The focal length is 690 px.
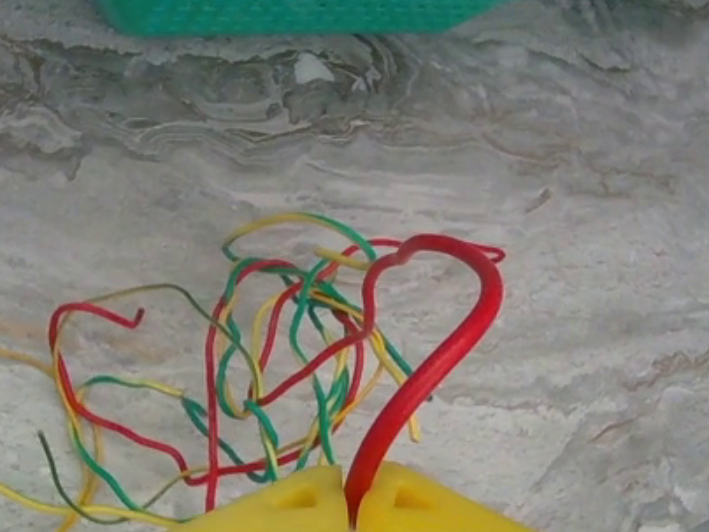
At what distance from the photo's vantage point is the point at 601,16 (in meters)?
0.454

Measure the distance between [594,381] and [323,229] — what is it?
0.564 ft

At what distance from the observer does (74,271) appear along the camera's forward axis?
28.9 centimetres

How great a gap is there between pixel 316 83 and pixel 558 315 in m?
0.182

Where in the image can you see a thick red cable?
(460, 345)

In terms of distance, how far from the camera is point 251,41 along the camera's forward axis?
0.348 m

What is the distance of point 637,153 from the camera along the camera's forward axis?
0.436m

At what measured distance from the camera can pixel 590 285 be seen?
395 mm

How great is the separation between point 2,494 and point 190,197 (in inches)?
5.66

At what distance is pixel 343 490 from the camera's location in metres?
0.083

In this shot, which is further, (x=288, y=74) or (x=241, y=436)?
(x=288, y=74)

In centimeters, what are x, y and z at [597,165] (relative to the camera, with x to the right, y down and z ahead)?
(14.8, -6.1, 42.0)

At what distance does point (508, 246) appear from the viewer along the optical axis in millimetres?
380

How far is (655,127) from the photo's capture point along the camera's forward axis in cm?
44.8

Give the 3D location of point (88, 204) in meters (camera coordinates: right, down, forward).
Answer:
(-0.117, -0.027, 0.298)

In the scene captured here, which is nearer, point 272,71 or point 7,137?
point 7,137

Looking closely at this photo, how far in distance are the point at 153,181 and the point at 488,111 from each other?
196mm

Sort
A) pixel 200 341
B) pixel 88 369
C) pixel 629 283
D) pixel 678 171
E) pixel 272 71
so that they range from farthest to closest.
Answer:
pixel 678 171 → pixel 629 283 → pixel 272 71 → pixel 200 341 → pixel 88 369
